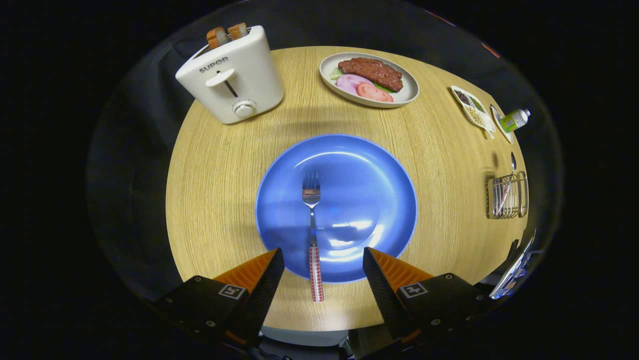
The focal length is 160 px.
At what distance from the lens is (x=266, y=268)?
0.103 m

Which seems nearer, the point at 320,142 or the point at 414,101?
the point at 320,142

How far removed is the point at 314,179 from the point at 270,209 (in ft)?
0.229

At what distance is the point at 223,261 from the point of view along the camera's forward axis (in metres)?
0.195

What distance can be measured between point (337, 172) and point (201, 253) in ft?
0.879

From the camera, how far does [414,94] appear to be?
22.6 centimetres

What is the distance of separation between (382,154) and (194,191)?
29.2 centimetres

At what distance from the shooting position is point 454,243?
0.661 feet

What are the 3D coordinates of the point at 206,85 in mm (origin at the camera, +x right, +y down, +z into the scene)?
(-130, -130, 110)

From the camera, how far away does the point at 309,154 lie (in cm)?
20.6

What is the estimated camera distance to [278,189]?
0.657 ft

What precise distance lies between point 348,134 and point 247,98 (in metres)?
0.158

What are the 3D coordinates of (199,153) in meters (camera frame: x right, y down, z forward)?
(-0.214, -0.066, 0.219)

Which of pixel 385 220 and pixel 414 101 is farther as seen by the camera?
pixel 414 101

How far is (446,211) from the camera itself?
210 mm

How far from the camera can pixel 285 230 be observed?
0.197 meters

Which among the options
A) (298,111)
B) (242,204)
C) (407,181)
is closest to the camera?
(407,181)

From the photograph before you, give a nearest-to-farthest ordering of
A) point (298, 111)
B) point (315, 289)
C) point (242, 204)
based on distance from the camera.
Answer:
point (315, 289)
point (242, 204)
point (298, 111)

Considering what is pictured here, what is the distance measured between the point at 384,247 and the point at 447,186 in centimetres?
15.9

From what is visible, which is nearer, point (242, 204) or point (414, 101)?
point (242, 204)

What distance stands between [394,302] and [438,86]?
493mm

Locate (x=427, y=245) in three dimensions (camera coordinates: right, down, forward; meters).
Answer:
(0.161, 0.104, 0.202)

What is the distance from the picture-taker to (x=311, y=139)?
191mm
